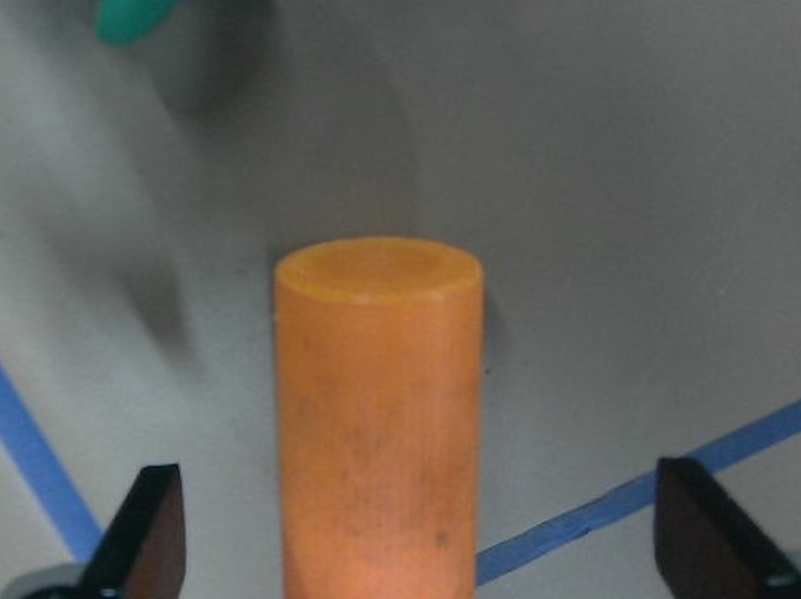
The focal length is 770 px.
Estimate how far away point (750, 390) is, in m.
0.214
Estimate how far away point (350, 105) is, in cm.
18.5
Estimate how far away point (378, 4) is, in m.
0.181
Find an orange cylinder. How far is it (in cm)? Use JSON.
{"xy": [378, 315], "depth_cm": 15.1}
